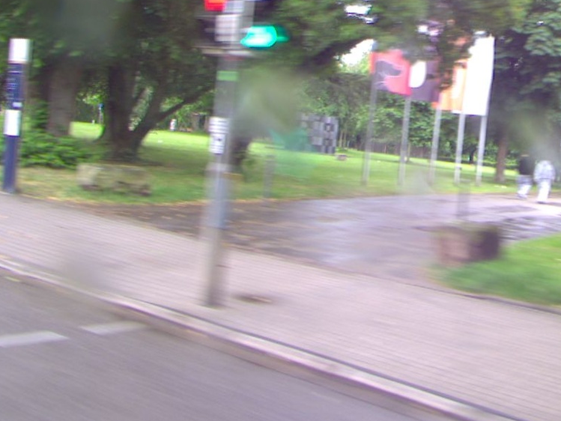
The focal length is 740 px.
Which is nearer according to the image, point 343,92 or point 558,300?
point 558,300

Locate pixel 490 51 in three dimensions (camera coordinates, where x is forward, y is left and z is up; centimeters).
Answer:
(3154, -924, 682)

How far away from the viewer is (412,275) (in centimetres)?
915

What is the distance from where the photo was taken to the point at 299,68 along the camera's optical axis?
18650 millimetres

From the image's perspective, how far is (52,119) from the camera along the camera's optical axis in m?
18.3

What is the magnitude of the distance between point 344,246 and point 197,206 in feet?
13.7

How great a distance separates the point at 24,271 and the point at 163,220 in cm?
434

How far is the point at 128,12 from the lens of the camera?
707 inches

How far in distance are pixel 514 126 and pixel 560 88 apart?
3.32 meters

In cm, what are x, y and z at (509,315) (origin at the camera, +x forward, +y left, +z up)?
(715, -228, -102)

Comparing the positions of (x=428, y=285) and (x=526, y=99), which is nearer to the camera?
(x=428, y=285)

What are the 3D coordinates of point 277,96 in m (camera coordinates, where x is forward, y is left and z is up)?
(18.01, 0.02, 2.62)

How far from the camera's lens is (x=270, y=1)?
21.1 feet

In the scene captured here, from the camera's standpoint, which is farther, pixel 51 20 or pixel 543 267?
pixel 51 20

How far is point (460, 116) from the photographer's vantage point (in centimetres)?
3591

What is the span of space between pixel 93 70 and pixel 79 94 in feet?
2.09

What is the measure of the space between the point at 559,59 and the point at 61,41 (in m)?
23.3

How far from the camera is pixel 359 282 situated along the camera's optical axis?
854 centimetres

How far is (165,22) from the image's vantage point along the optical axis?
1853 cm

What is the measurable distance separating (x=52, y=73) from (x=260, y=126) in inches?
190

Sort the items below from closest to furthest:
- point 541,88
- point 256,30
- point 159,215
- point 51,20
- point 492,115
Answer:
point 256,30 → point 159,215 → point 51,20 → point 541,88 → point 492,115

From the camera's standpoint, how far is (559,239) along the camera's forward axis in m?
14.1

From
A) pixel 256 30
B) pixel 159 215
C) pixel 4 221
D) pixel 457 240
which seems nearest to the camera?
pixel 256 30
